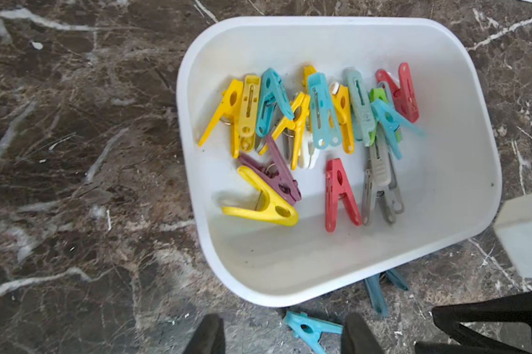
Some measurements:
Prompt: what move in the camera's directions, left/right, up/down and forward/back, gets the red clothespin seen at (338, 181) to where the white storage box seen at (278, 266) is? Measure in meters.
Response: left: 0.050 / down: 0.054 / back: 0.038

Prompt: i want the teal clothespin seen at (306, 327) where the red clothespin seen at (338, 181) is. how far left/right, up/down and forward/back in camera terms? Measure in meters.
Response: right: 0.029 / up: 0.101 / forward: 0.026

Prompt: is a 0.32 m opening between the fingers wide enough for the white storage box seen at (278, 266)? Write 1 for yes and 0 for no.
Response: 1

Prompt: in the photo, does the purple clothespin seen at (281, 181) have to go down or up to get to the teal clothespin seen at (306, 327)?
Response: down

